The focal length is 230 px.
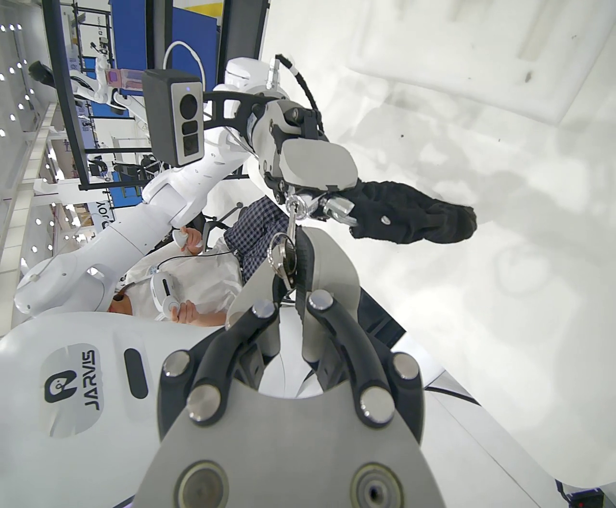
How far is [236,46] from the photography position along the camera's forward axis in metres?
1.044

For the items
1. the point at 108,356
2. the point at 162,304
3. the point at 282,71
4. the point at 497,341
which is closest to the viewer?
the point at 108,356

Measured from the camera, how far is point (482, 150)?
0.287 meters

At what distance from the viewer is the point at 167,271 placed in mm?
858

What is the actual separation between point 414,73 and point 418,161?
0.402 ft

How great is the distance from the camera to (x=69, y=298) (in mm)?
374

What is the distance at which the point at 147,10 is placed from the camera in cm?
86.5

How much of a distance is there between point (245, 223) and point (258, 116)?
2.484 ft

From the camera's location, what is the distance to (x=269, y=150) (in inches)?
8.25

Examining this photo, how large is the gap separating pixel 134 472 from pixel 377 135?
0.550 m

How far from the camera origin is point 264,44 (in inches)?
22.49

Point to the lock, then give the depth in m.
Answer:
[337,209], 0.162 m

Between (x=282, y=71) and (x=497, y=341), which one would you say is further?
(x=282, y=71)

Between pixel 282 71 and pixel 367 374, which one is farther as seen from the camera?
pixel 282 71

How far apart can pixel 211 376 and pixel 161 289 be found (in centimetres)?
84.5

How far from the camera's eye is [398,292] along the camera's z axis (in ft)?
1.427

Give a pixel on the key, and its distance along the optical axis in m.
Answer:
[280, 249], 0.110 m

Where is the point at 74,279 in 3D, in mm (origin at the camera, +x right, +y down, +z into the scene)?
(-393, 60, 385)

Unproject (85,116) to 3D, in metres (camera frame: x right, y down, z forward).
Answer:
(-3.604, -2.186, 3.626)
